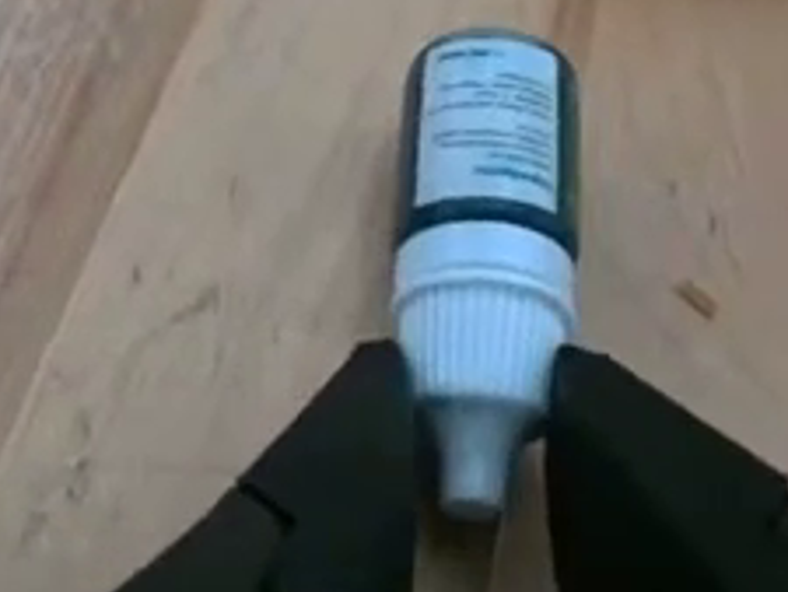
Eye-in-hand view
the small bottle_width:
1.8 centimetres.
